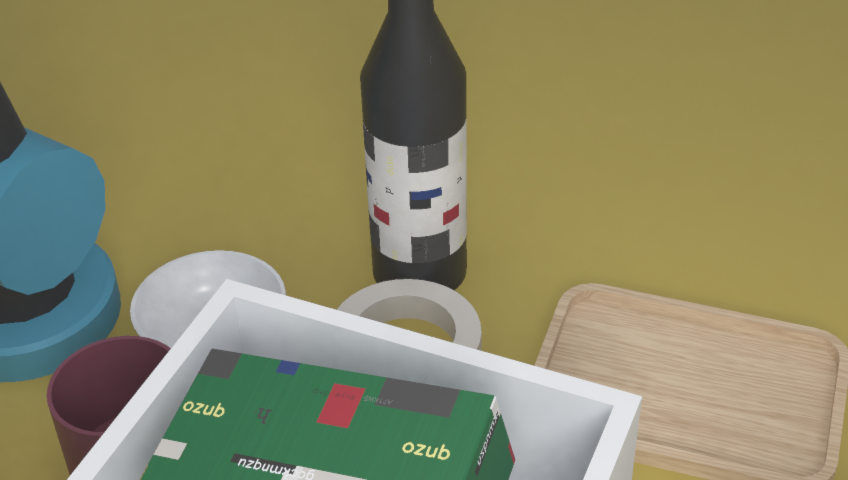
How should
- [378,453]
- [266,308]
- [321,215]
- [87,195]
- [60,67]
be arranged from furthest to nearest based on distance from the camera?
[60,67]
[321,215]
[87,195]
[266,308]
[378,453]

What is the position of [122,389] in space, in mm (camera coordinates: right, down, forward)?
(-212, 105, 917)

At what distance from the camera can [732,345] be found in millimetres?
973

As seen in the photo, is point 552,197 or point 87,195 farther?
point 552,197

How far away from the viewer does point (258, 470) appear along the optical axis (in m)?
0.659

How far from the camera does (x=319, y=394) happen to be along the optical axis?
683 mm

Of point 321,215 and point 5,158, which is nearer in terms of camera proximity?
point 5,158

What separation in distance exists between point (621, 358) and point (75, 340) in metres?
0.404

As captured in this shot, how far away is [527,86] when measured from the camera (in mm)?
1247

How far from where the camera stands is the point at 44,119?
1.224 meters

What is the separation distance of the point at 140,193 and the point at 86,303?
180mm

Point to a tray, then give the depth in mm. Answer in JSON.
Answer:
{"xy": [708, 382], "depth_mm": 945}

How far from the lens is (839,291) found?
1019 millimetres

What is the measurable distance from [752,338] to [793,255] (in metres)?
0.110

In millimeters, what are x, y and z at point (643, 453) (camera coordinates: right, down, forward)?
(149, 145, 886)

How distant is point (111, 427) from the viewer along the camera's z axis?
0.703 m

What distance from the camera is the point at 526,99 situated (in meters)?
1.230

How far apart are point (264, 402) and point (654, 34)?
0.759m
